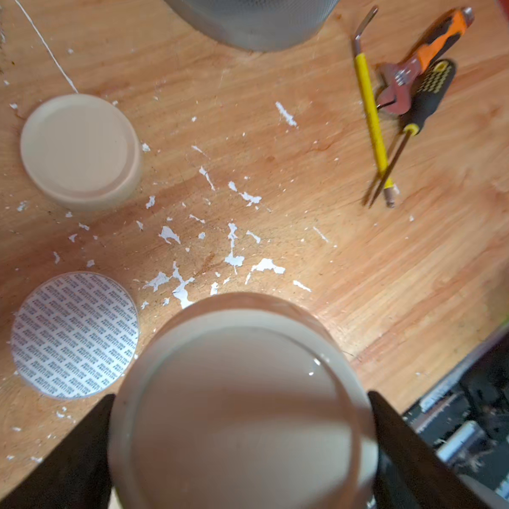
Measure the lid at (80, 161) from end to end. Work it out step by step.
Physical size: about 8.3 cm
Edges: (80, 94), (80, 207)
Size in the image = 207 - 94 = 113 px
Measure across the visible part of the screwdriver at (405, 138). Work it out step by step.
Physical size: about 18.7 cm
Edges: (369, 207), (448, 59)
Size in the image = sqrt((448 - 369)^2 + (207 - 59)^2) = 168 px
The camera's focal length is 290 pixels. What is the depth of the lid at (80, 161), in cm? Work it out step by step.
Distance from the camera = focal length * physical size / size in the image = 290 * 8.3 / 113 = 21.3 cm
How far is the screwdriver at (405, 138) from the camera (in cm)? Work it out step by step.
Distance from the camera = focal length * physical size / size in the image = 290 * 18.7 / 168 = 32.3 cm
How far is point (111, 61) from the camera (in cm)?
24.8
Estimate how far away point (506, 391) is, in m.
0.293
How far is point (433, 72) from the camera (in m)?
0.318
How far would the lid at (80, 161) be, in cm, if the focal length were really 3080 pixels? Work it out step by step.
Distance from the camera = focal length * physical size / size in the image = 3080 * 8.3 / 113 = 226.2 cm
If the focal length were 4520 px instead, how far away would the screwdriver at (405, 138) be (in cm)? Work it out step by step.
Distance from the camera = focal length * physical size / size in the image = 4520 * 18.7 / 168 = 503.1 cm
